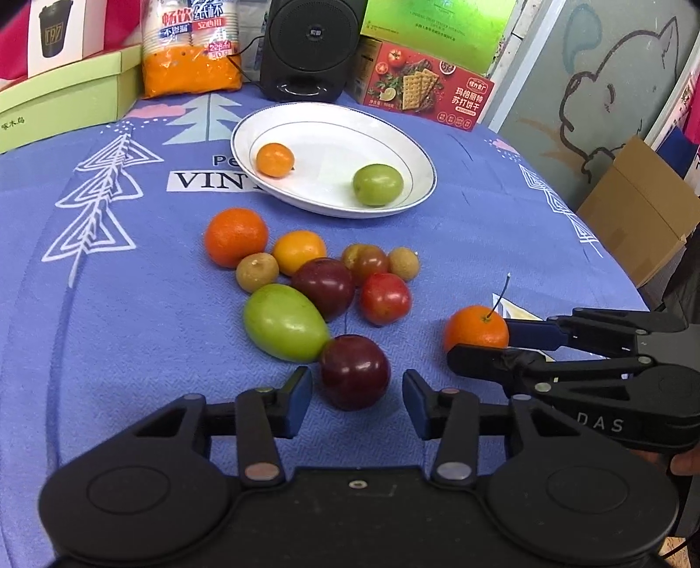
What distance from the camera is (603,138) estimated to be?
0.765 m

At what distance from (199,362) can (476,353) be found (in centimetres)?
14.3

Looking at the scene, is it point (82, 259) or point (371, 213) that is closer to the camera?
point (82, 259)

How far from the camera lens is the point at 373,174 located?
25.5 cm

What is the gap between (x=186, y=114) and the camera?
307mm

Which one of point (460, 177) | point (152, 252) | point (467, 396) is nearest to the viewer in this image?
point (467, 396)

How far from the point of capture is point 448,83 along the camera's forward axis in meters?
0.419

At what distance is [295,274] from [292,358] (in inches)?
1.90

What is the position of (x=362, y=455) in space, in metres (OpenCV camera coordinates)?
(0.002, 0.075, 0.145)

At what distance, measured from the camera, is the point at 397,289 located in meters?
0.189

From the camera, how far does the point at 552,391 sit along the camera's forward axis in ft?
0.347

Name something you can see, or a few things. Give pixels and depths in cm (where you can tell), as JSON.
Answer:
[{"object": "small orange fruit", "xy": [274, 159], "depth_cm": 25.0}, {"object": "green fruit", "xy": [377, 185], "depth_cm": 25.6}, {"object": "white plate", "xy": [407, 145], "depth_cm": 33.2}, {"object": "dark red plum", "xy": [354, 371], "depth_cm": 14.4}, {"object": "cardboard box", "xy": [633, 210]}]

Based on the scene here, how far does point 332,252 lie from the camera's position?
23.2 cm

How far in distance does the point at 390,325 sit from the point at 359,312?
2.1 cm

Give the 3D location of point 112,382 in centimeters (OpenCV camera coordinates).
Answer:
(-12.4, 4.2, 12.6)

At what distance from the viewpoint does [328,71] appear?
35.8cm

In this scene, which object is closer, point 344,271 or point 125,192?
point 344,271

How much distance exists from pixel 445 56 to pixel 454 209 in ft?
1.095
